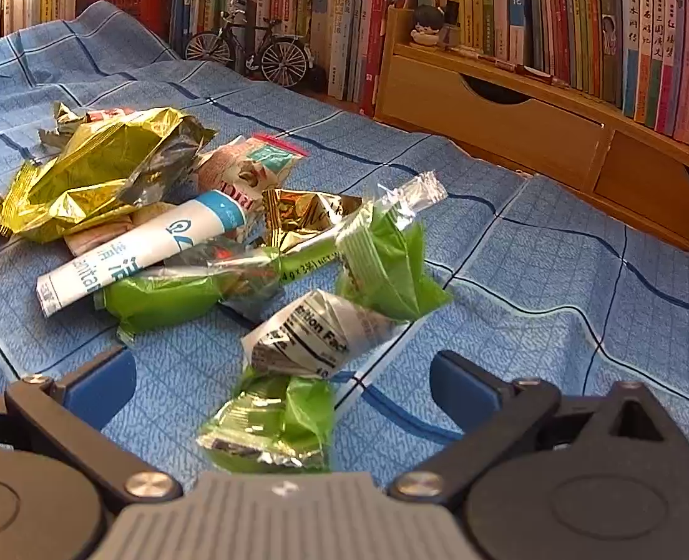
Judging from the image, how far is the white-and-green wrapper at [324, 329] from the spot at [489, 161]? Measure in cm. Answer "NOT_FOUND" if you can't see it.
Just about 36.7 cm.
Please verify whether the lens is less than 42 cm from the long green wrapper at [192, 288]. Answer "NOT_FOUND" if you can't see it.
yes
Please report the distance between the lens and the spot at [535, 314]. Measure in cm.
Depth: 25.7 cm.
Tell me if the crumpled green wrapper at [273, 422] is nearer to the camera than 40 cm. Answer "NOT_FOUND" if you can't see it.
yes
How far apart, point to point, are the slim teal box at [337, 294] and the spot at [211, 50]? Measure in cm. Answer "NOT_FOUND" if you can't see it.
NOT_FOUND
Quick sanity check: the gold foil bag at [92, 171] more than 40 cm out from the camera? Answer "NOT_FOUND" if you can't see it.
no
